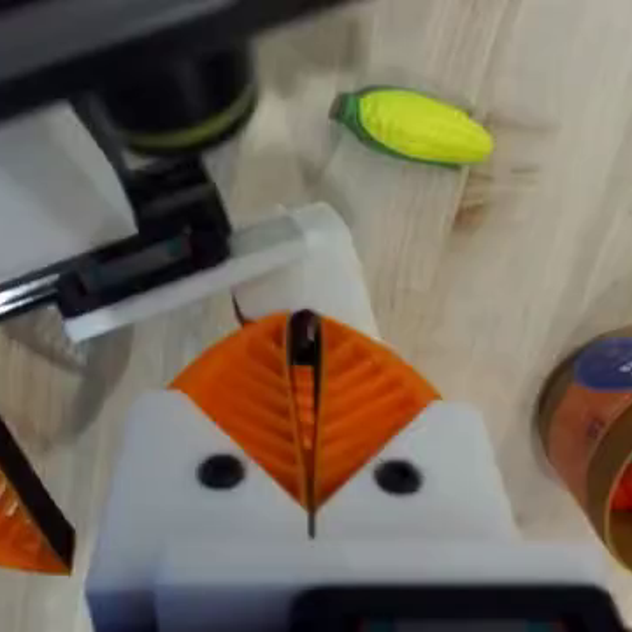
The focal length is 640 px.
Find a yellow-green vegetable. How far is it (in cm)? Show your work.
Location: (401, 122)
Endpoints: (336, 100), (491, 152)
Size in the image = sqrt((491 - 336)**2 + (152 - 100)**2) = 163 px
Physical size ~ 9.2 cm
Distance = focal length * physical size / size in the image = 640 * 9.2 / 163 = 36.1 cm
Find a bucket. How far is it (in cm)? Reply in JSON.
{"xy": [631, 380], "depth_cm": 39.2}
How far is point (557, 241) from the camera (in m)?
0.41
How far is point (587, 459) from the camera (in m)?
0.39
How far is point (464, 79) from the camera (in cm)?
36.6
